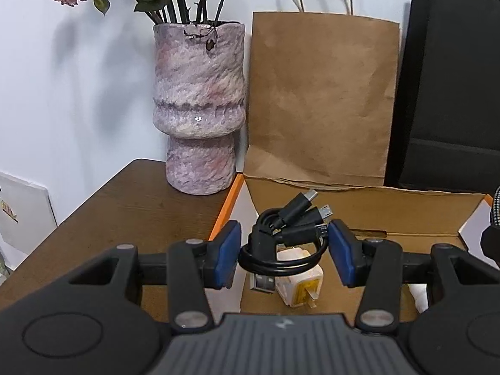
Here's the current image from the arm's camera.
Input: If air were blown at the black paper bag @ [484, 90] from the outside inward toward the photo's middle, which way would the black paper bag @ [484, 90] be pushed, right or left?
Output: left
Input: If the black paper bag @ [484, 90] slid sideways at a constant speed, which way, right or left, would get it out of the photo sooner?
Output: right
